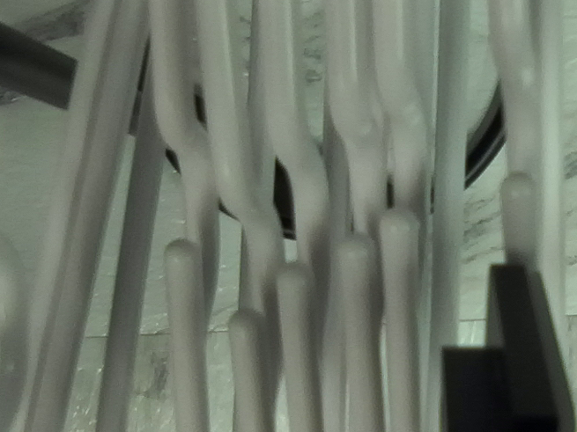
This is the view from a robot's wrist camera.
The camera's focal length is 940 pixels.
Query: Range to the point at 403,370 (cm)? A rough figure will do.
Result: ~17 cm
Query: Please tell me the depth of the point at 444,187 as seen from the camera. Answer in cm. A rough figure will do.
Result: ~18 cm
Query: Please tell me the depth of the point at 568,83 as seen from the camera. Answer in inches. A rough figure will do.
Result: ~14 in
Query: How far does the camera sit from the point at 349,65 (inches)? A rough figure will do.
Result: ~6 in
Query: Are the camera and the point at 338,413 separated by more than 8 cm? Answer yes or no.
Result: yes
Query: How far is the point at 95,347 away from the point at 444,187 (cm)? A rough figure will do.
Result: ~26 cm
